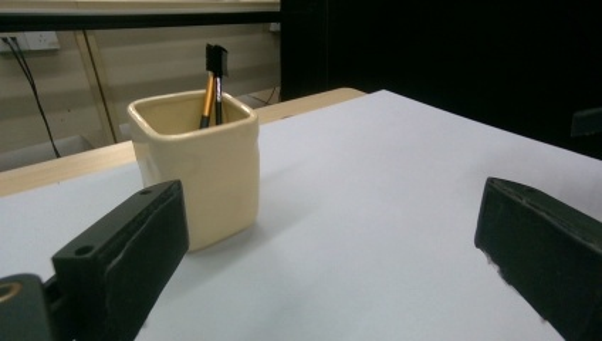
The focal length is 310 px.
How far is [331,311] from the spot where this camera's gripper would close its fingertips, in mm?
144

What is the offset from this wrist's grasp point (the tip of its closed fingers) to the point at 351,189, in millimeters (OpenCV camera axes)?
(47, 14, 240)

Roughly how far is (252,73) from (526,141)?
1499 millimetres

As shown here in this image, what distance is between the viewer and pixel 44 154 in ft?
3.854

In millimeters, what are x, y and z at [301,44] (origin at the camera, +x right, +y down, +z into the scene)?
(-1, -564, 1381)

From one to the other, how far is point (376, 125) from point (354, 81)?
95.5 centimetres

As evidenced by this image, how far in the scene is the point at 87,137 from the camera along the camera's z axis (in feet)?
4.164

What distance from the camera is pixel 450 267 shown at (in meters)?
0.265

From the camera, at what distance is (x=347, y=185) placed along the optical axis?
360 mm

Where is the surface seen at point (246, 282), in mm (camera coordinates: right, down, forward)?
(-43, 86, 238)

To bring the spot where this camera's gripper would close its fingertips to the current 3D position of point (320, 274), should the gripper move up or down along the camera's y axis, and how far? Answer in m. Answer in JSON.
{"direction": "down", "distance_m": 0.077}

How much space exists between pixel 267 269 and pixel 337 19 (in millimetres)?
1352

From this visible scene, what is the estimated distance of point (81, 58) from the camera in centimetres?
114.4

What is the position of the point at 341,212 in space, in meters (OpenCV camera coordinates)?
(0.041, 0.043, 0.318)

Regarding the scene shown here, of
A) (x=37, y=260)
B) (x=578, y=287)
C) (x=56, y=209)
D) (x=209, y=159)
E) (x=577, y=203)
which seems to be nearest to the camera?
(x=578, y=287)

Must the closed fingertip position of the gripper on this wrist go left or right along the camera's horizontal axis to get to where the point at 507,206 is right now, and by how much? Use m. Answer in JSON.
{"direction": "right", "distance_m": 0.043}

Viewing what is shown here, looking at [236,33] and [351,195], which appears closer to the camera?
[351,195]

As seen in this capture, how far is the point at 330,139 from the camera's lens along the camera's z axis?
45.7 cm

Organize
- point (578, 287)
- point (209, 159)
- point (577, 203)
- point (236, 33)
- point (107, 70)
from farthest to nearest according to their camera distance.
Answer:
point (236, 33) → point (107, 70) → point (577, 203) → point (209, 159) → point (578, 287)

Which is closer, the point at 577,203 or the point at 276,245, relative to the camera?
the point at 276,245

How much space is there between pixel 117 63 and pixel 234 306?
4.429ft

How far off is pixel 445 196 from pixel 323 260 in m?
0.180

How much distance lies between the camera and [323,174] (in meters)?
0.376

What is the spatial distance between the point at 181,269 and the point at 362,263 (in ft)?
0.488

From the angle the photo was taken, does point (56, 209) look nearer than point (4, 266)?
No

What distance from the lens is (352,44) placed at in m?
1.336

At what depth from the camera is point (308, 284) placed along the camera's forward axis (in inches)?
9.46
